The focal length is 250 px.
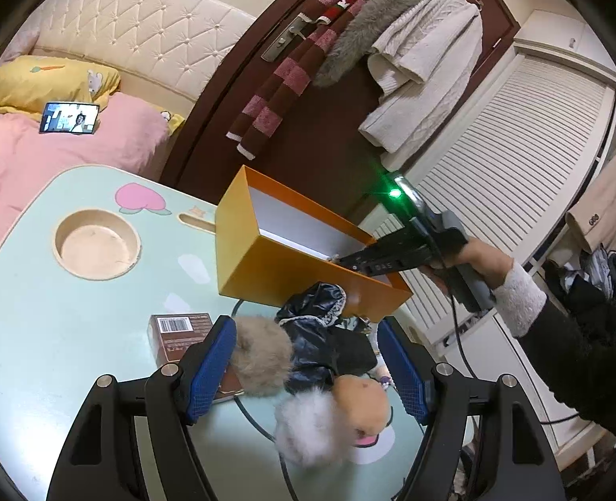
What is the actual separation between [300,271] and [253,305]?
0.173 ft

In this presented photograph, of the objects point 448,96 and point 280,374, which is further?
point 448,96

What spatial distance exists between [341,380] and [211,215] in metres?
0.221

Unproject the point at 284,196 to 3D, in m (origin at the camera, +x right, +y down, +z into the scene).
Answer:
(-0.028, -0.066, 0.290)

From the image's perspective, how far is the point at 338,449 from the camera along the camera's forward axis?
109mm

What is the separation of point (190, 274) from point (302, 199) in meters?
0.170

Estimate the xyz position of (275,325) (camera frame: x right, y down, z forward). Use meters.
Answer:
(-0.021, 0.047, 0.147)

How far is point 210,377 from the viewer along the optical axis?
7.6 cm

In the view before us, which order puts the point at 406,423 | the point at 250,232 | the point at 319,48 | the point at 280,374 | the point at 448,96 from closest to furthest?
the point at 280,374 < the point at 250,232 < the point at 406,423 < the point at 319,48 < the point at 448,96

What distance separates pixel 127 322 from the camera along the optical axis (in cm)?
11.5

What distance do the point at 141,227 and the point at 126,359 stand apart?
0.404ft

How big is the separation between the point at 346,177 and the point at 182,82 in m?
0.697

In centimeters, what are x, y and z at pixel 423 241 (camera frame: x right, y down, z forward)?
(11.7, -0.9, 22.8)

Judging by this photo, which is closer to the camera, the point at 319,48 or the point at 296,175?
the point at 319,48

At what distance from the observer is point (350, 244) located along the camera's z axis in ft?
1.254

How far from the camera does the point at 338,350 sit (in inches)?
7.27

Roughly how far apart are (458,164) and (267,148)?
0.722 meters

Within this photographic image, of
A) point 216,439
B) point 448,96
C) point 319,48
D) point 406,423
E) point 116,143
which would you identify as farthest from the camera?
point 448,96

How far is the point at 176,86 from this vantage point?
56.3cm

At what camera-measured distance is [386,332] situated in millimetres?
103

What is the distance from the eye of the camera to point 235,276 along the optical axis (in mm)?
180

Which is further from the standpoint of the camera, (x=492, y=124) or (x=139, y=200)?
(x=492, y=124)

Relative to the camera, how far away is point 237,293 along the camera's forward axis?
19.3cm
